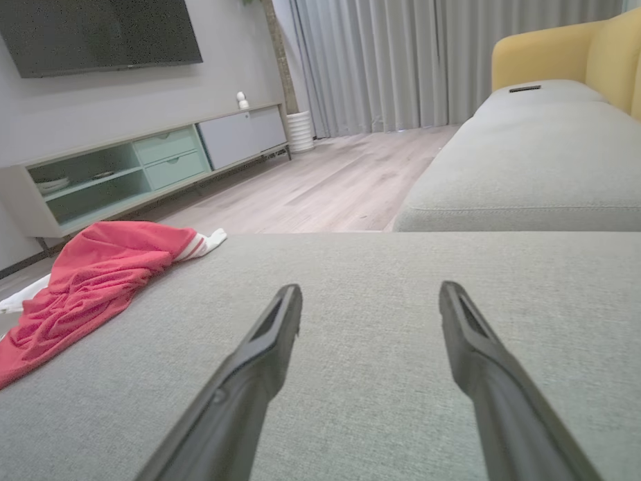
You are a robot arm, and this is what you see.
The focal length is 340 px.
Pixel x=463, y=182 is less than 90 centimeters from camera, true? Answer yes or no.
Yes
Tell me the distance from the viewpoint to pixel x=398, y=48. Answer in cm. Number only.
349.6
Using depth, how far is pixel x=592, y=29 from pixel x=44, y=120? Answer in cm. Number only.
329.3
